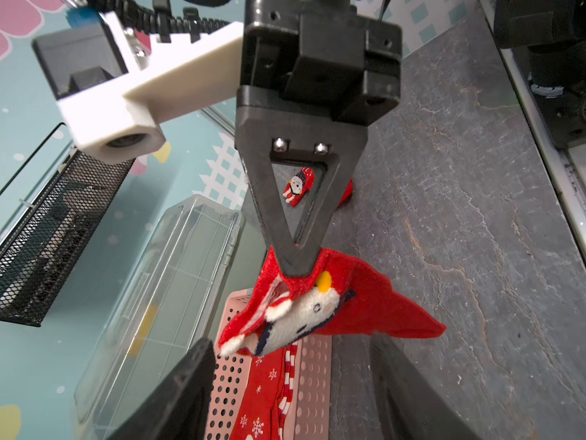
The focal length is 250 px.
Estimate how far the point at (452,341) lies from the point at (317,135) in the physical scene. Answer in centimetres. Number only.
28.3
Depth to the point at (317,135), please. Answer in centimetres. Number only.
12.0
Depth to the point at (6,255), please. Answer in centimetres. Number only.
35.8
